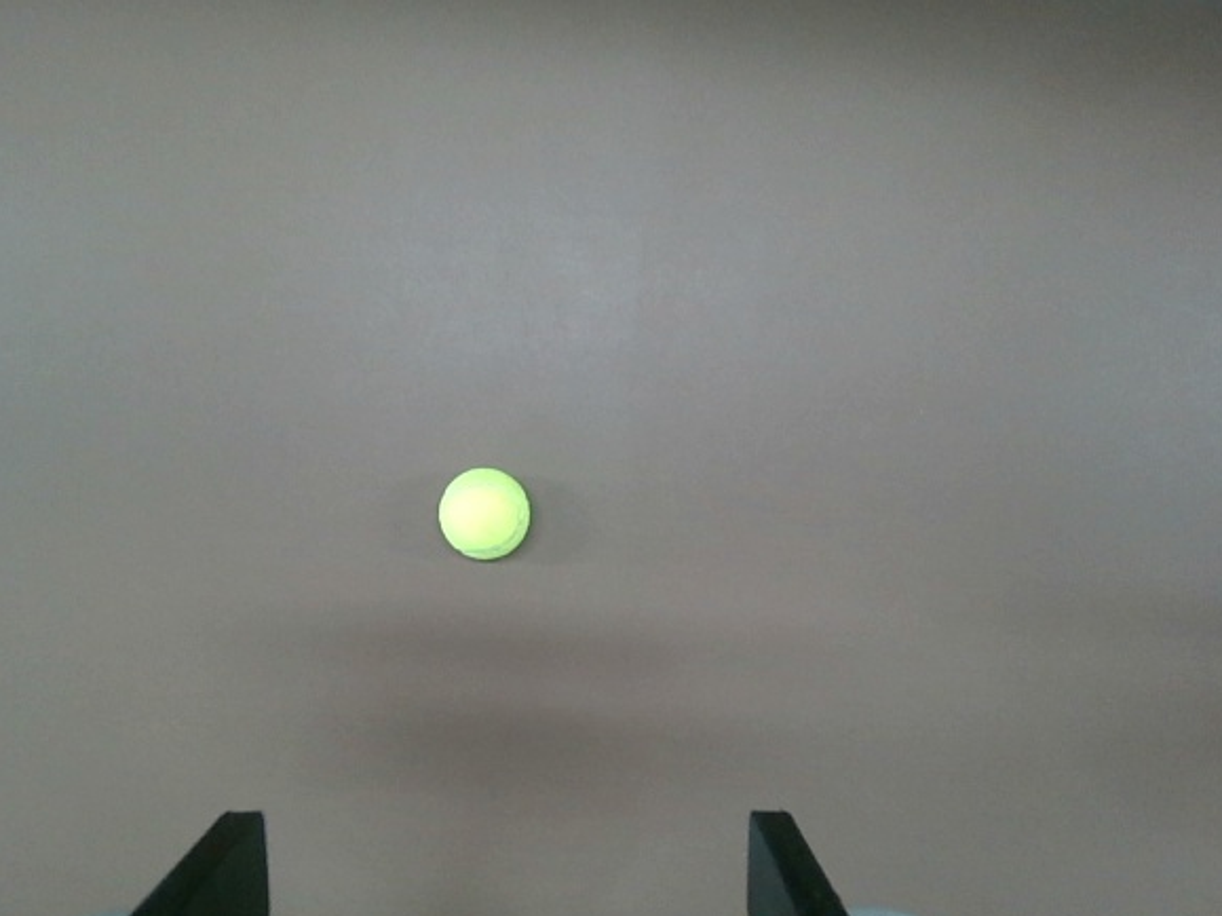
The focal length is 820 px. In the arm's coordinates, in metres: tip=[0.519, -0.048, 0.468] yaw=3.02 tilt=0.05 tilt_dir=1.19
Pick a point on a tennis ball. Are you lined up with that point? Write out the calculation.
Tennis ball: pixel (482, 511)
Spot straight below the gripper: (557, 511)
Error right in the image ≈ -0.052 m
Error up in the image ≈ 0.008 m
Image right, in the arm's axes = (cos(yaw), sin(yaw)) = (cos(3.02), sin(3.02)) = (-0.993, 0.121)
Image up, in the arm's axes = (-sin(yaw), cos(yaw)) = (-0.121, -0.993)
Move = error right × image right + error up × image up = -0.052 × (-0.993, 0.121) + 0.008 × (-0.121, -0.993) = (0.051, -0.014) m
New position = tip + move = (0.519, -0.048) + (0.051, -0.014) = (0.570, -0.062) m
Distance to move = √(0.051² + (-0.014)²) = 0.053 m
Lined up (within 0.02 m)? 0.053 ≥ 0.02, so no
